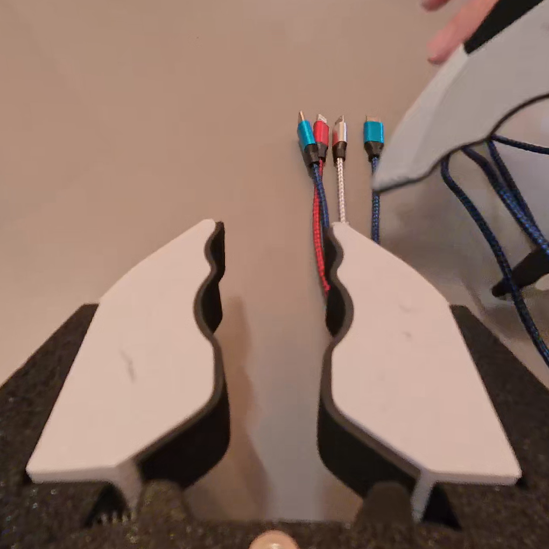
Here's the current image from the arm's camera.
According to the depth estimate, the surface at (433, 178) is 22.3 cm from the camera.
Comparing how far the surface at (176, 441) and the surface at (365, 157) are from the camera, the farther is the surface at (365, 157).
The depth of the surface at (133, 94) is 21.7 cm.
